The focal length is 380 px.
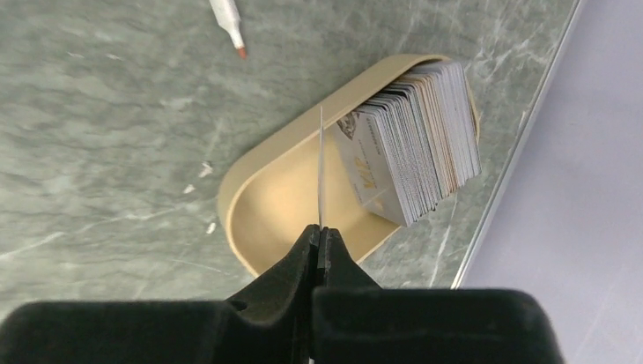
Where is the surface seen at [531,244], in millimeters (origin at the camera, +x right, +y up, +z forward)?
(220, -65, 388)

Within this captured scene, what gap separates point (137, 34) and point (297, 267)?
0.173 metres

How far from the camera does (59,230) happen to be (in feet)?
0.726

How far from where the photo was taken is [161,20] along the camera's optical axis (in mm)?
209

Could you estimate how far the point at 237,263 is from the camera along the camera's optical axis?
277 mm

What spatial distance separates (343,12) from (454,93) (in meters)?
0.089

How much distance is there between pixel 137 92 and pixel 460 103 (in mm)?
195

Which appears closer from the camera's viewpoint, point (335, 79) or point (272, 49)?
point (272, 49)

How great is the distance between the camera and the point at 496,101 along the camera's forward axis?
13.21 inches

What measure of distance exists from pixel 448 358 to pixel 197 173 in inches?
9.17

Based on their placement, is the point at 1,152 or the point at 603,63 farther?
the point at 603,63

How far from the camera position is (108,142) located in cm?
21.8

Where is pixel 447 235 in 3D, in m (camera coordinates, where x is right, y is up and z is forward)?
(0.122, -0.052, 0.366)

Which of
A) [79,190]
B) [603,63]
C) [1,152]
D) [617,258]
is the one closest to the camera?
[1,152]

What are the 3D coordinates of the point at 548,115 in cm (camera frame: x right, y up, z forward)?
(23.8, 7.0, 38.9)

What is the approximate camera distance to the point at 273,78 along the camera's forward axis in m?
0.245

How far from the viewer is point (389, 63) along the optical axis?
256mm

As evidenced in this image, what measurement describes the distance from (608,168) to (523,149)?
0.248 ft

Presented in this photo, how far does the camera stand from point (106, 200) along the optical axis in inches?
8.93

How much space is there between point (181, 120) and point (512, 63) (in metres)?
0.278

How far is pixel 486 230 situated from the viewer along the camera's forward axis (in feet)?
1.304

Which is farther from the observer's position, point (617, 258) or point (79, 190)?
point (617, 258)

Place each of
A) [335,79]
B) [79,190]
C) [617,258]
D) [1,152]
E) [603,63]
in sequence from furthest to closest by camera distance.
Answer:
[603,63] → [617,258] → [335,79] → [79,190] → [1,152]
